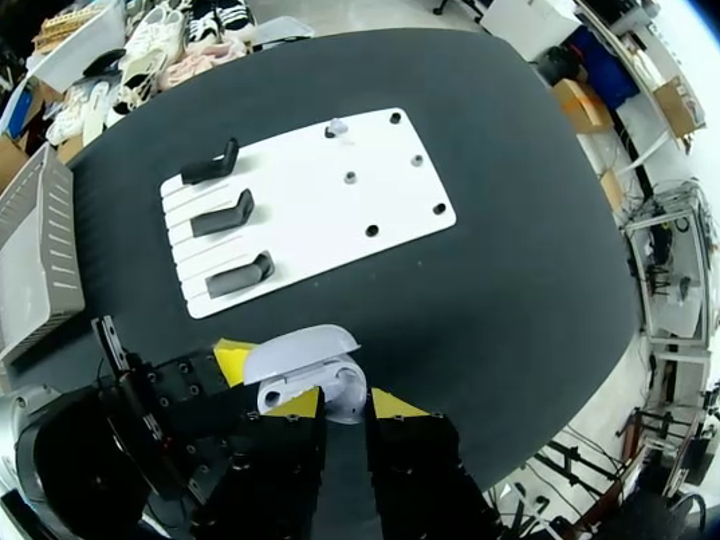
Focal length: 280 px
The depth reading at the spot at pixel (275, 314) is 26.6 cm.
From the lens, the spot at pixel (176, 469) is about 9.8 cm away.
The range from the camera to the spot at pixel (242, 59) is 29.2 cm.
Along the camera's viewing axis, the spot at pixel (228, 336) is 25.6 cm out.
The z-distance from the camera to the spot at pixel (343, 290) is 27.9 cm.
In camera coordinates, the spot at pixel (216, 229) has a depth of 23.7 cm.
